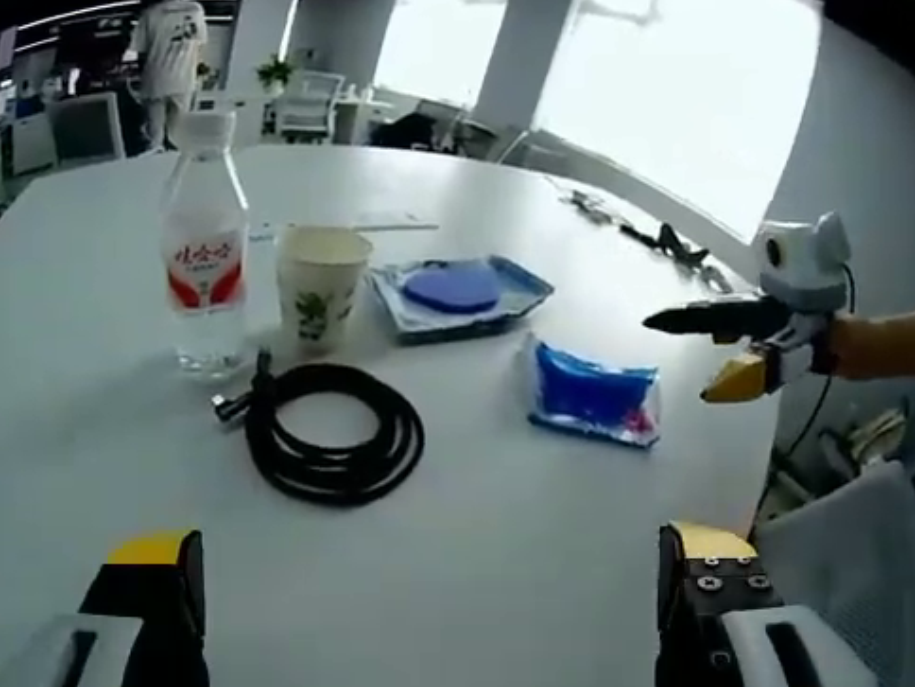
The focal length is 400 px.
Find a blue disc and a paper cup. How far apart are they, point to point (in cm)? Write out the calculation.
Blue disc: at (445, 286), depth ≈ 41.2 cm
Paper cup: at (314, 248), depth ≈ 29.5 cm
Difference in the image plane ≈ 10.9 cm
Depth difference = 41.2 − 29.5 = 11.7 cm
Total distance = √(difference in the image plane² + depth difference²) = √(10.9² + 11.7²) = 16.0 cm
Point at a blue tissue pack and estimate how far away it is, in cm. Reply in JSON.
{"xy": [583, 398], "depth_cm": 31.9}
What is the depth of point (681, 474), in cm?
29.3
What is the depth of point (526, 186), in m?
1.11
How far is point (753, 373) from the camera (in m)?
0.18
